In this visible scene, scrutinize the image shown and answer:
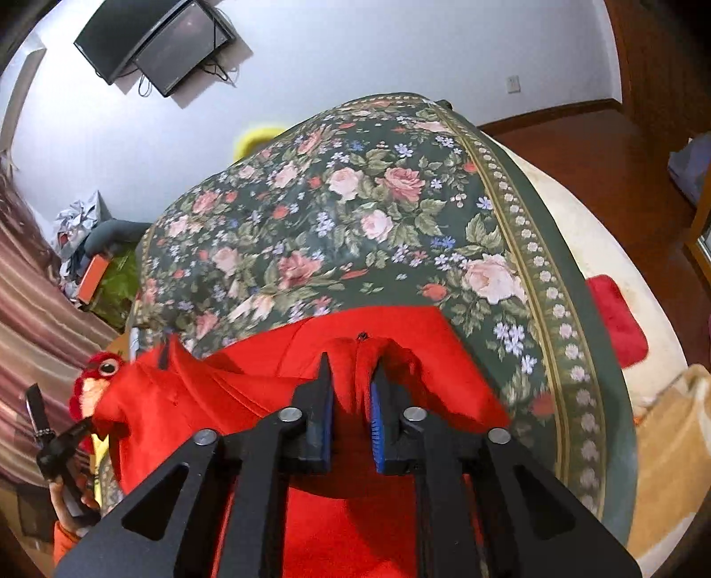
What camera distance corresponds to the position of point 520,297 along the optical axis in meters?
0.19

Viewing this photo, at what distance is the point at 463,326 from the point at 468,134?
30.1cm

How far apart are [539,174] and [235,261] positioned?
0.47 meters

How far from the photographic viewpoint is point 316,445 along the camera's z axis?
69 mm

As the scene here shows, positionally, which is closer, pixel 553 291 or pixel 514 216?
pixel 553 291

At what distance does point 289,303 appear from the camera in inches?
9.27

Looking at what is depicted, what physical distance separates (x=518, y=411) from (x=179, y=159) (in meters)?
1.50

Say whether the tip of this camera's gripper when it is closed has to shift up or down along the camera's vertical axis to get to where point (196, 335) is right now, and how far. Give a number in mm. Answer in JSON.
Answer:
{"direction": "down", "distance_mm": 41}

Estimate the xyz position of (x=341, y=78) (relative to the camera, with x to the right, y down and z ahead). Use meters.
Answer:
(-0.028, -0.883, 0.873)

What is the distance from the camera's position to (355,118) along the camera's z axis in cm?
38.5

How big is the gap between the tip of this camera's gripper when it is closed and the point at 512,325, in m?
0.13

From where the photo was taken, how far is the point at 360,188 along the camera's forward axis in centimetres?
30.0

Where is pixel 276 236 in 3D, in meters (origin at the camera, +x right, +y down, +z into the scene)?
(-0.095, -0.076, 0.353)

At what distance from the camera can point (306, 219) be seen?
0.31m

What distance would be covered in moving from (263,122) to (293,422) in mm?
1262

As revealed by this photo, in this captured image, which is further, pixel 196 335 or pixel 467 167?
pixel 196 335

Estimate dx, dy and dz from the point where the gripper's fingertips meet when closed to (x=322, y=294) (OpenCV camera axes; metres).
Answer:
(-0.023, -0.035, 0.103)

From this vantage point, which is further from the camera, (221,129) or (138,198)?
(138,198)

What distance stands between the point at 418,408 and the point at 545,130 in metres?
1.55

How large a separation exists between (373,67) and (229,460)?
1251 millimetres

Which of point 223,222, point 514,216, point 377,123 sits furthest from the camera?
point 223,222

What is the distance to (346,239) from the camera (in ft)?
0.97

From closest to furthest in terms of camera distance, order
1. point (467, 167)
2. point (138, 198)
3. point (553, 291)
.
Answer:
1. point (553, 291)
2. point (467, 167)
3. point (138, 198)

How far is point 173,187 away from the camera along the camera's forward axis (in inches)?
45.60

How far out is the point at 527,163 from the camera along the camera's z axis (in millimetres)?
283

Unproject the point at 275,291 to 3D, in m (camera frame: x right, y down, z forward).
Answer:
(-0.072, -0.002, 0.266)

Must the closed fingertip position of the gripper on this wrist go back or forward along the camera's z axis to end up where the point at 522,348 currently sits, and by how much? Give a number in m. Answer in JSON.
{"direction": "forward", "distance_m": 0.035}
